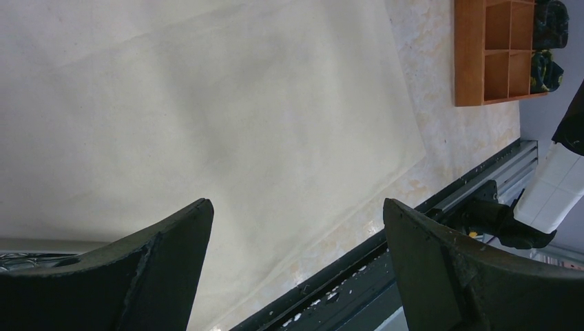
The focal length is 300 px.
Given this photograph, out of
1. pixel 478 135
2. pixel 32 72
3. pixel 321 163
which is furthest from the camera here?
pixel 478 135

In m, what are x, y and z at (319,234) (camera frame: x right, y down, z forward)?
(0.031, 0.094, 0.407)

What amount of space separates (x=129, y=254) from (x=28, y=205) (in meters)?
0.24

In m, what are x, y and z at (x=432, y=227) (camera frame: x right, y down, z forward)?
(0.047, 0.021, 0.103)

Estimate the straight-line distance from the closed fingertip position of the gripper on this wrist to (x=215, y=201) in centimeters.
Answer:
19.6

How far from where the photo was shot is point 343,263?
0.44 m

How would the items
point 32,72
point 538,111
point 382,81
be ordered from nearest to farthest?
point 32,72
point 382,81
point 538,111

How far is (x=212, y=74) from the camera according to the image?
306mm

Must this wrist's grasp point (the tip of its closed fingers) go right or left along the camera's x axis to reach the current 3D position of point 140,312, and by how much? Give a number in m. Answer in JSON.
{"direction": "left", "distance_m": 0.044}

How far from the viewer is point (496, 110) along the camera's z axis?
0.62 metres

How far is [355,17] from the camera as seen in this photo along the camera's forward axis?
396 millimetres

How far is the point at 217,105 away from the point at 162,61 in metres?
0.07

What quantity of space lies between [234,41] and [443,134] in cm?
40.1

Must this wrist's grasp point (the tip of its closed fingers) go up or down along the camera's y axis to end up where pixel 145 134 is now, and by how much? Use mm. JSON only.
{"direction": "up", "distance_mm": 49}

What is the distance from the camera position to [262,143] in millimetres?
344

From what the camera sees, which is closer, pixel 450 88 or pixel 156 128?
pixel 156 128

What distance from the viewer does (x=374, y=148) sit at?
442mm

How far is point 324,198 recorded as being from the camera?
0.40 m

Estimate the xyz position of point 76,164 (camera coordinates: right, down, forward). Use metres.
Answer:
(-0.190, -0.001, 0.254)

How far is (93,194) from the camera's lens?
0.26 m

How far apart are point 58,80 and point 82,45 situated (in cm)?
3.5

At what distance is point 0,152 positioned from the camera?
0.23 meters

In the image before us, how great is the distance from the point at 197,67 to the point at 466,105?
460 mm

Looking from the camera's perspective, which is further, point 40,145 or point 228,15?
point 228,15

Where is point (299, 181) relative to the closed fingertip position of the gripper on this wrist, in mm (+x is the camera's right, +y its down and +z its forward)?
(3, 0, 229)

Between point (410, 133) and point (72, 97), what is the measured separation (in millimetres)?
440

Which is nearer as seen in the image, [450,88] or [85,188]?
[85,188]
